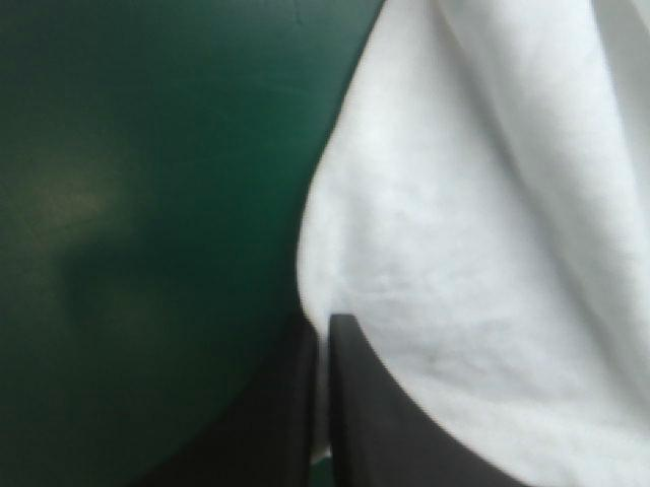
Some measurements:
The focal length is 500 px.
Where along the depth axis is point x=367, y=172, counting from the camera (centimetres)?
11.1 cm

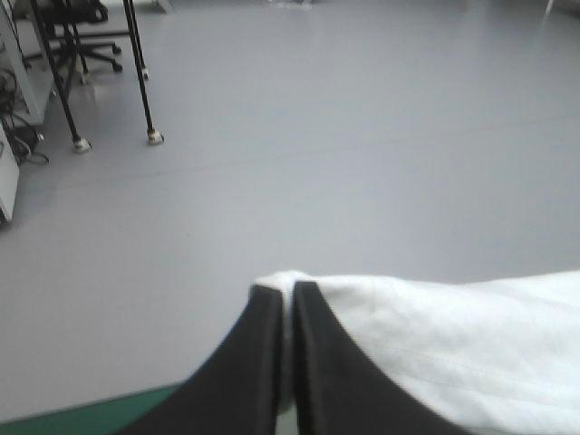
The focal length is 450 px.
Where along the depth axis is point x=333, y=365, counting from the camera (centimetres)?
7.7 cm

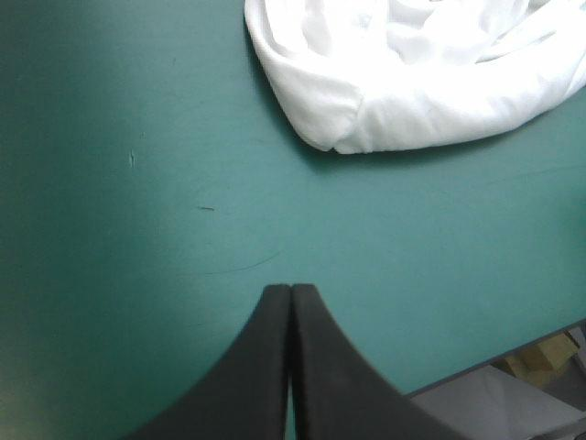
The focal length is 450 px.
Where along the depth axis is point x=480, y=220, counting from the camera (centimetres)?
28.0 cm

